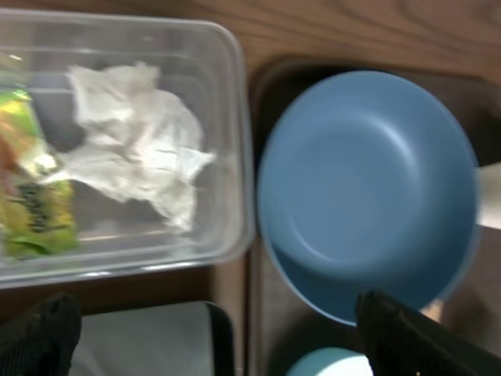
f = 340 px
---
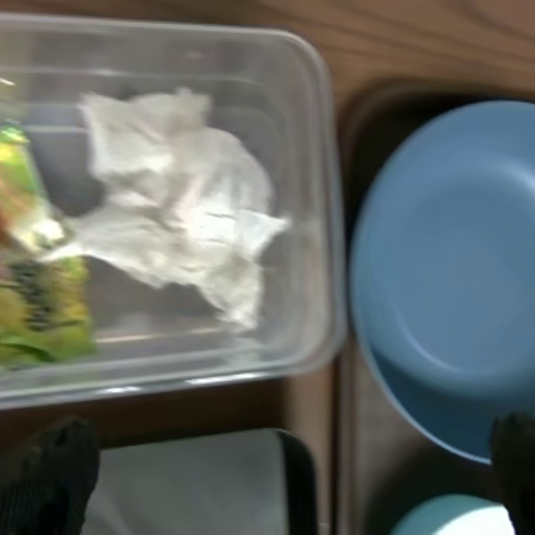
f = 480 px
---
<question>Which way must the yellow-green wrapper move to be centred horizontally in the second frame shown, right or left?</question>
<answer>right</answer>
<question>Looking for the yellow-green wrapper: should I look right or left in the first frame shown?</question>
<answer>left</answer>
